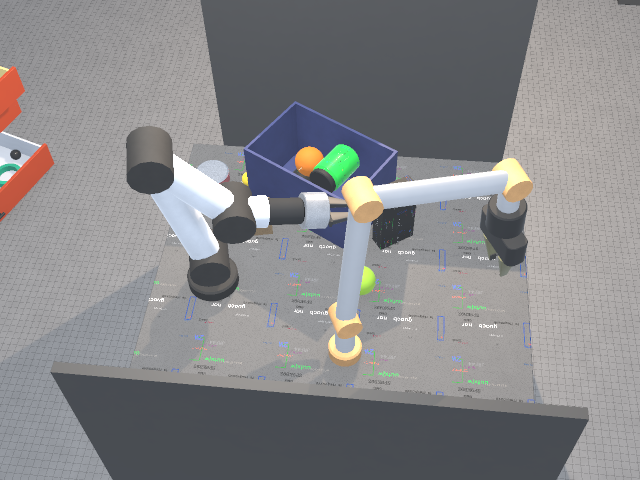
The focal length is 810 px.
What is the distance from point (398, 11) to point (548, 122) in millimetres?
1253

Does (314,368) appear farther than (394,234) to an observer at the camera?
No

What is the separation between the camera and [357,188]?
1341 millimetres

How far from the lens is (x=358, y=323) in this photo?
1.61m

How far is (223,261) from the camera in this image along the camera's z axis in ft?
5.74

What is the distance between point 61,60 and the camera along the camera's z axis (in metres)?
3.45

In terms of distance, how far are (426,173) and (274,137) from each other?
401 mm

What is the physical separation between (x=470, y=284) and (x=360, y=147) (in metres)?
0.42

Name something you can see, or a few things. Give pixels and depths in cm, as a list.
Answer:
- jar [335, 168]: 187.5 cm

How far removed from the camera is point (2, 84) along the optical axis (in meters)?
2.66

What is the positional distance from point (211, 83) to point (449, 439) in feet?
7.52

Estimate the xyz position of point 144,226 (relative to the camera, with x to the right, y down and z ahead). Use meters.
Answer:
(-0.623, -0.048, 2.868)

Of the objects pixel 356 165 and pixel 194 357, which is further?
pixel 356 165

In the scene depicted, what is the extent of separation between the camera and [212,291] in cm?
180.5

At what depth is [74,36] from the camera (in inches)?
139.62

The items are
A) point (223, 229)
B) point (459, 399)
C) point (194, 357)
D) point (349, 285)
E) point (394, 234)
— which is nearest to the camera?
point (459, 399)

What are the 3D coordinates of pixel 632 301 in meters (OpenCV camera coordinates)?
(1.017, 0.200, 2.628)

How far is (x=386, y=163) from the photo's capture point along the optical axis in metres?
1.85
